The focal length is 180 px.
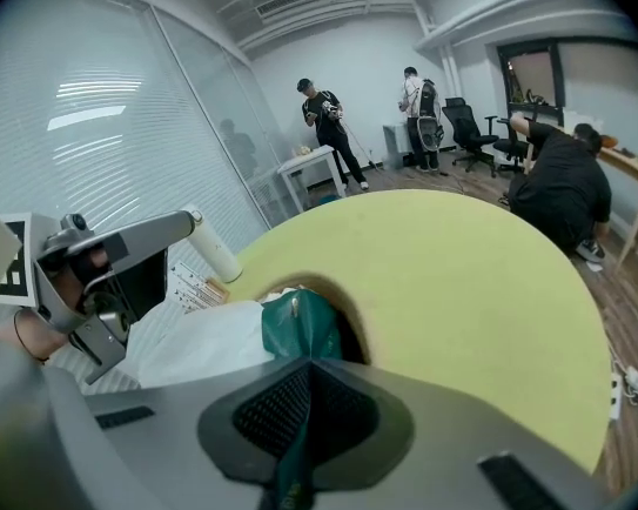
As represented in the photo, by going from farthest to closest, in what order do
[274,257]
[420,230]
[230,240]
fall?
[230,240], [274,257], [420,230]

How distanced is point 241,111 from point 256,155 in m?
0.474

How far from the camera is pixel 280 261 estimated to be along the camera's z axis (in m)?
0.411

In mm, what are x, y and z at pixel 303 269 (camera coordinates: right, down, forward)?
(-31, 29, 354)

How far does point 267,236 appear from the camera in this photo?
1.837 ft

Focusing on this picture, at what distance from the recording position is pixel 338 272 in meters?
0.313

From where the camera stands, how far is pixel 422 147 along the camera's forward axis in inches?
83.20

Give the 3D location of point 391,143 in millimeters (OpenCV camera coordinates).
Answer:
(1224, -1871, 2636)

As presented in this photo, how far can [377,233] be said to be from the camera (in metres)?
0.360

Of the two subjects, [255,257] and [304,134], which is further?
[304,134]

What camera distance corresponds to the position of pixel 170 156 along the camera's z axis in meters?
0.548

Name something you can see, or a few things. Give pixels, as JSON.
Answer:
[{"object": "green tissue pack", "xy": [300, 315]}]

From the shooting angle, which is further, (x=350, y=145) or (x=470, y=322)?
(x=350, y=145)

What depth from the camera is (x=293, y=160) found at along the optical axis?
199.8cm

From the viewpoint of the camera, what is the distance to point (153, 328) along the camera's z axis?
35.2cm

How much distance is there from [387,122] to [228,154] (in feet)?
9.304

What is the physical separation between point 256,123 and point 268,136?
0.258 meters

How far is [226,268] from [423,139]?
2887mm
